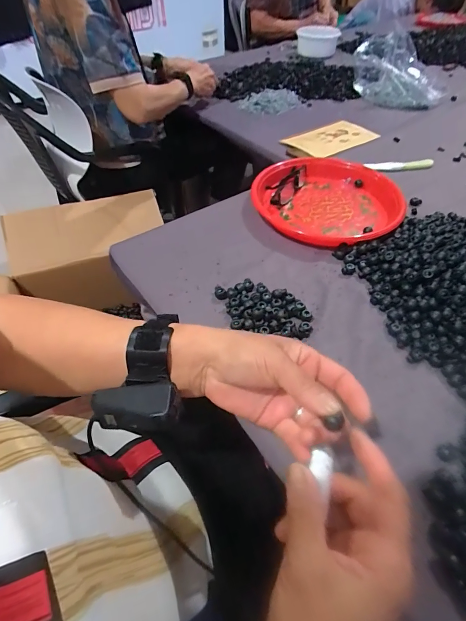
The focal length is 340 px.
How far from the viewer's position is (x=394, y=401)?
1.236 ft

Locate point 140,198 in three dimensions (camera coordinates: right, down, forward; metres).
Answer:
(-0.262, -0.320, 0.978)

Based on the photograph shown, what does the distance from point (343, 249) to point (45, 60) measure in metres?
0.836

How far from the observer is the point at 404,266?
0.470 m

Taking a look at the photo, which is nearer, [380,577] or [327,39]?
[380,577]

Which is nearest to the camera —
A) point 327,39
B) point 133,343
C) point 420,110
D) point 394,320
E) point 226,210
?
point 133,343

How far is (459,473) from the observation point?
312 millimetres

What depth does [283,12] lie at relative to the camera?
1708mm

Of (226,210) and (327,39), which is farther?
(327,39)

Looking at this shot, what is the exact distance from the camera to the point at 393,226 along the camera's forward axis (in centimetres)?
53.5

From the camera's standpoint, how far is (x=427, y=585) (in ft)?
0.902

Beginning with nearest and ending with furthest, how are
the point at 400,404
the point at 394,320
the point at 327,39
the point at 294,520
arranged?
the point at 294,520 → the point at 400,404 → the point at 394,320 → the point at 327,39

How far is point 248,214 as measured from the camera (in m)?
0.596

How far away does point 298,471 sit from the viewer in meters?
0.223

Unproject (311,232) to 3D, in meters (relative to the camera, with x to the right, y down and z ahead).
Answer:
(0.129, -0.128, 0.561)

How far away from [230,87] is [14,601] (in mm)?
1260

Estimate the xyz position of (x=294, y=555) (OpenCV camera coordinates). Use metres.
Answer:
(0.035, 0.141, 0.199)

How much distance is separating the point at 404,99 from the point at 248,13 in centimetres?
122.0

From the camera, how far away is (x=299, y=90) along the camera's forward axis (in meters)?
1.072

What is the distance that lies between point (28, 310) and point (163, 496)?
225 millimetres

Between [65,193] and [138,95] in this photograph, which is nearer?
[138,95]

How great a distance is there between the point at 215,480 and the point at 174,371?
220 millimetres

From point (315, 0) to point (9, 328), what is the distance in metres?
2.369
